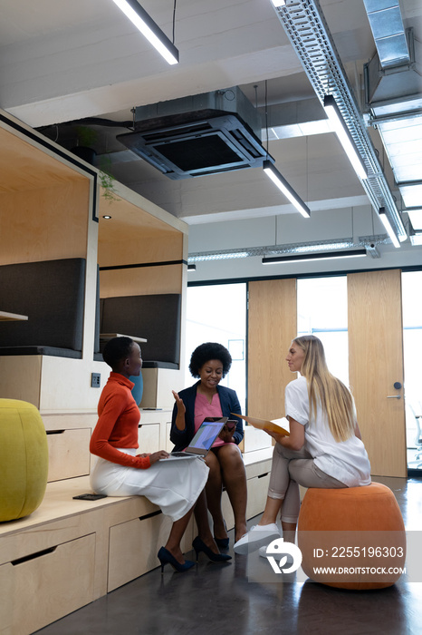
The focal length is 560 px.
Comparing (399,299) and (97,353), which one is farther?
(399,299)

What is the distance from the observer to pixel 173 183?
22.3 ft

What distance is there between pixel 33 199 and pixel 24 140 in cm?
102

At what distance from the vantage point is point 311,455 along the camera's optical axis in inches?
126

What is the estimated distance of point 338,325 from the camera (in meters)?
8.71

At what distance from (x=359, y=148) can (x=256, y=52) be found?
56.3 inches

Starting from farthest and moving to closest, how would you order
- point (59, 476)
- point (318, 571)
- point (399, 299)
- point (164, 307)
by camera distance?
point (399, 299) > point (164, 307) > point (59, 476) > point (318, 571)

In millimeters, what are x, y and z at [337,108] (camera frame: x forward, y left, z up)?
(3818, -855, 1413)

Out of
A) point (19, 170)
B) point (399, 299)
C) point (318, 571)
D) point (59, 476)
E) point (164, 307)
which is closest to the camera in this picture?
point (318, 571)

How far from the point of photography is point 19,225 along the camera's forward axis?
5.17 metres

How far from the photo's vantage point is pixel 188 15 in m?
3.78

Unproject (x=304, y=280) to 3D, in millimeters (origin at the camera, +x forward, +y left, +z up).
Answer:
(8859, -1472, 576)

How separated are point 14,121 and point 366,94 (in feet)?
8.44

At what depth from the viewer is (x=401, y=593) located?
9.04 feet

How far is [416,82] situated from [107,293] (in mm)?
4283

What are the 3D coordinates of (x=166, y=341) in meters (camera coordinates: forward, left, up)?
(6.23, 0.50, -0.27)

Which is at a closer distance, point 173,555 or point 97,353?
point 173,555

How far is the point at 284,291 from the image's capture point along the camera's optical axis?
28.9ft

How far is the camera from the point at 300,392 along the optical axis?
308 cm

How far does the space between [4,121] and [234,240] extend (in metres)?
5.21

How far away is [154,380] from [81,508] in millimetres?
3091

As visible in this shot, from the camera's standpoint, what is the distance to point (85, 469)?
3.92 meters

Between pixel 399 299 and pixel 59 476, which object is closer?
pixel 59 476
